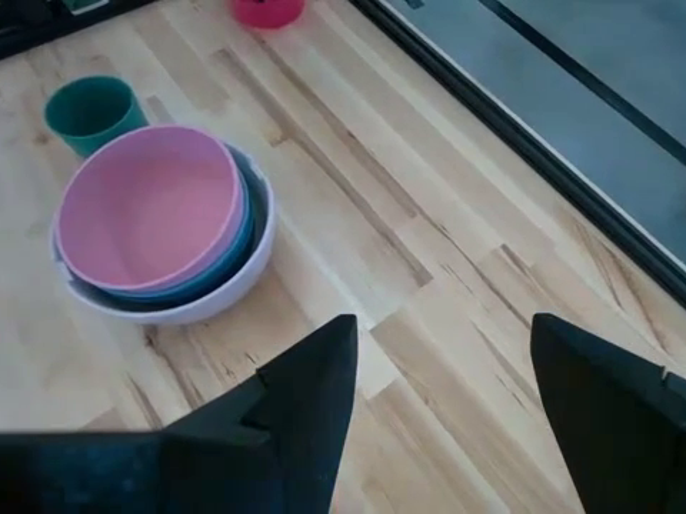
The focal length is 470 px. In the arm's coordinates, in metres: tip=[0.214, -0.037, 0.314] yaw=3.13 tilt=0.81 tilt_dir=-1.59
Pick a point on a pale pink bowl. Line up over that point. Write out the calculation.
Pale pink bowl: at (150, 207)
Where the gripper would land: (412, 440)
Offset right in the image ≈ -0.245 m
Offset up in the image ≈ 0.196 m
Image right, in the arm's axes = (cos(yaw), sin(yaw)) = (cos(3.13), sin(3.13)) = (-1.000, 0.012)
Image up, in the arm's axes = (-sin(yaw), cos(yaw)) = (-0.012, -1.000)
Move = offset right × image right + offset up × image up = -0.245 × (-1.000, 0.012) + 0.196 × (-0.012, -1.000) = (0.243, -0.199) m
Goal = tip + move = (0.214, -0.037) + (0.243, -0.199) = (0.457, -0.236) m
Length of the move = √(0.243² + (-0.199)²) = 0.314 m
Lined up to begin with (within 0.02 m)? 0.314 ≥ 0.02, so no
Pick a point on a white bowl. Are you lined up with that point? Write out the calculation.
White bowl: at (229, 279)
Where the gripper would land: (412, 440)
Offset right in the image ≈ -0.155 m
Offset up in the image ≈ 0.120 m
Image right, in the arm's axes = (cos(yaw), sin(yaw)) = (cos(3.13), sin(3.13)) = (-1.000, 0.012)
Image up, in the arm's axes = (-sin(yaw), cos(yaw)) = (-0.012, -1.000)
Move = offset right × image right + offset up × image up = -0.155 × (-1.000, 0.012) + 0.120 × (-0.012, -1.000) = (0.154, -0.122) m
Goal = tip + move = (0.214, -0.037) + (0.154, -0.122) = (0.368, -0.159) m
Length of the move = √(0.154² + (-0.122)²) = 0.196 m
Lined up (within 0.02 m)? 0.196 ≥ 0.02, so no
